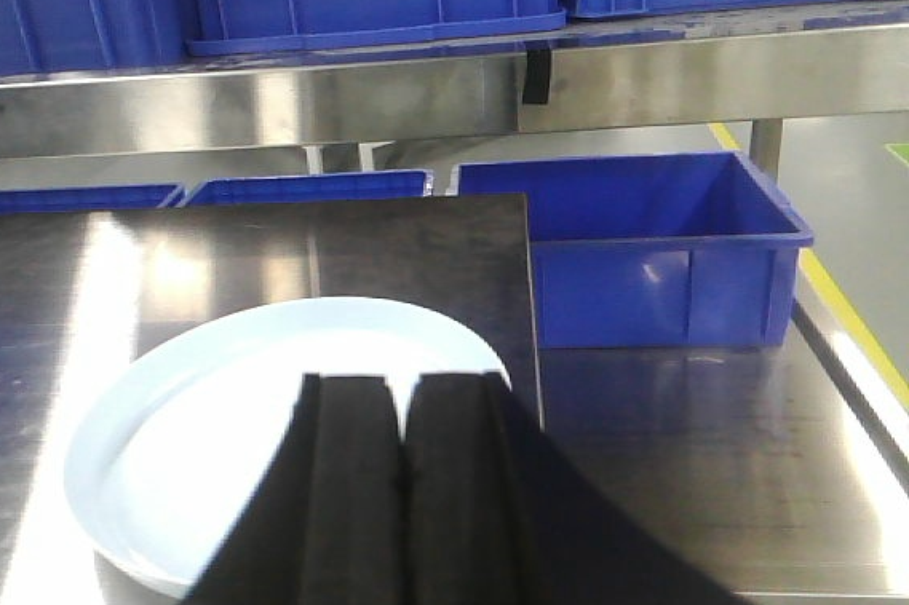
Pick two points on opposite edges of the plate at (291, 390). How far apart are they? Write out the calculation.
Physical size ≈ 16.6 cm
Edge pixels: (84, 528), (417, 307)
Apparent size = √((417 - 84)² + (528 - 307)²) = 400 px
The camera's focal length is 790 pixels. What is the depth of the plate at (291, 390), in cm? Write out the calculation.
Distance = focal length × physical size / apparent size = 790 × 16.6 / 400 = 32.8 cm
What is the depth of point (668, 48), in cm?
51.0
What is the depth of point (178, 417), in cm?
34.2
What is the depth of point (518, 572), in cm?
7.7
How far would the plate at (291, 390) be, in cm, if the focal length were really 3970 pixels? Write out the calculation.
Distance = focal length × physical size / apparent size = 3970 × 16.6 / 400 = 164.8 cm
